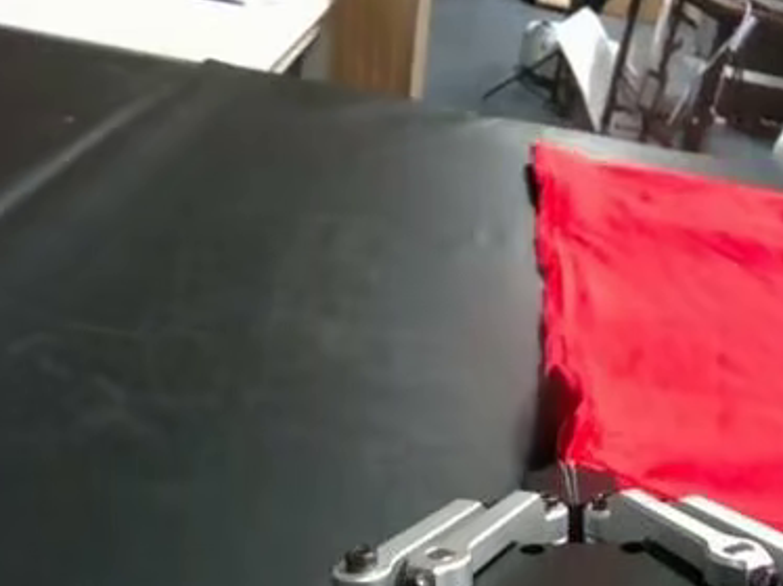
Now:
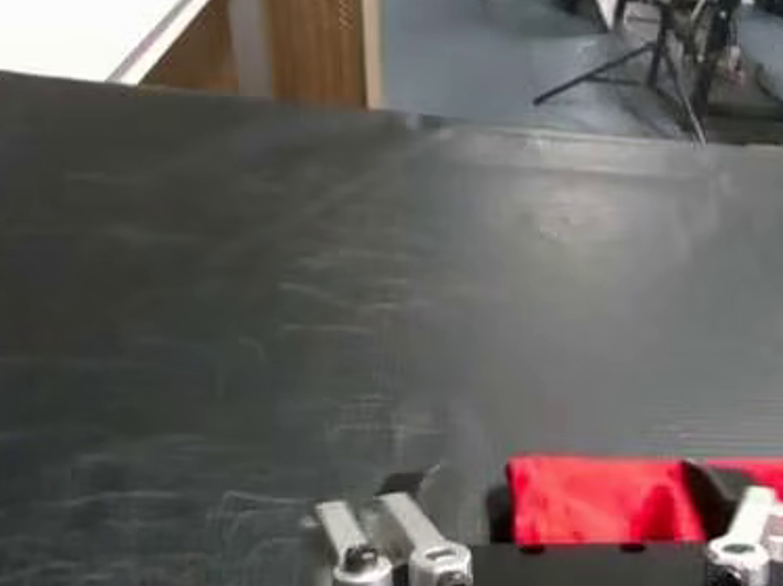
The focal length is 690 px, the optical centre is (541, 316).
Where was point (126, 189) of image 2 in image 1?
[298, 124]
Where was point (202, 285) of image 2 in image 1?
[352, 169]
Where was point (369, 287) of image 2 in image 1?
[449, 182]
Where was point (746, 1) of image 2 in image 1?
[718, 120]
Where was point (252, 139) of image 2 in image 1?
[367, 111]
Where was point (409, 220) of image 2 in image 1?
[469, 158]
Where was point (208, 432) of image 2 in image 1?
[369, 223]
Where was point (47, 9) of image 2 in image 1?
[214, 35]
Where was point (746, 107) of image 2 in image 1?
hidden
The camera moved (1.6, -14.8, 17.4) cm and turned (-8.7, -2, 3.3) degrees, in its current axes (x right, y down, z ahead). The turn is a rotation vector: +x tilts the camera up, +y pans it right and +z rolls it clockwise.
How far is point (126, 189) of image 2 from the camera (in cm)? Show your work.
Same point in image 1: (298, 124)
Lens distortion: small
Without the rotation = (298, 124) rotated by (8.7, 2, -3.3) degrees = (298, 23)
Parallax in x = 298 - 126 = 172 px
Pixels from centre = 298 - 541 = -243 px
Depth = (focal length × move right - pixels from centre × move ahead) / parallax = (690 × 1.6 - (-243) × 17.4) / 172 = (1104 - (-4228.2)) / 172 = 5332.2 / 172 = 31.0 cm
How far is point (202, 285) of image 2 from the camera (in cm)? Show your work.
Same point in image 1: (352, 169)
Lens distortion: small
Without the rotation = (352, 169) rotated by (8.7, 2, -3.3) degrees = (358, 68)
Parallax in y = 68 - 285 = -217 px
Pixels from centre = 68 - 316 = -248 px
Depth = (focal length × move down - pixels from centre × move ahead) / parallax = (690 × (-14.8) - (-248) × 17.4) / (-217) = (-10212 - (-4315.2)) / (-217) = -5896.8 / (-217) = 27.2 cm
